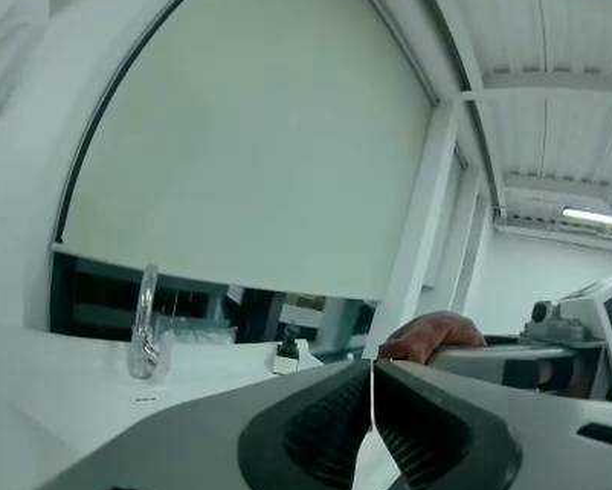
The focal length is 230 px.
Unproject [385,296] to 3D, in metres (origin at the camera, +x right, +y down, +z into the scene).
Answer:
(0.515, 0.348, 1.433)

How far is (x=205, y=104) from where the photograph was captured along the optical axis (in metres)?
0.62

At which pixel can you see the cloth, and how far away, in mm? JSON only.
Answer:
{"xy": [432, 328], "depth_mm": 137}

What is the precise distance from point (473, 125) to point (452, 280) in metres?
1.55

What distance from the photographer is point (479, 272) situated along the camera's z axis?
2.94m

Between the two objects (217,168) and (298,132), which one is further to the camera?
(298,132)

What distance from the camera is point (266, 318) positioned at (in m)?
1.01

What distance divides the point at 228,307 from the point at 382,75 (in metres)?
1.53

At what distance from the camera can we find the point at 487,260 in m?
3.32

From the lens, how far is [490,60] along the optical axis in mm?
1076

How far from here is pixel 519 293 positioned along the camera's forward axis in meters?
2.82

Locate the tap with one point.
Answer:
(147, 325)

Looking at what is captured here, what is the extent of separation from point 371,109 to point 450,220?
1650 millimetres

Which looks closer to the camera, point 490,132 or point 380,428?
point 380,428

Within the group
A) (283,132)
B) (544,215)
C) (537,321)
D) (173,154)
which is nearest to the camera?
(537,321)

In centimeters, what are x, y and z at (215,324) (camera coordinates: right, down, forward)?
(-43.0, 36.3, 105.8)

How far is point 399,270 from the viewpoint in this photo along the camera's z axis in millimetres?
1400

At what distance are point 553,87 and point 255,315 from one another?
2.35 metres

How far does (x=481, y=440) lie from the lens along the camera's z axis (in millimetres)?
39
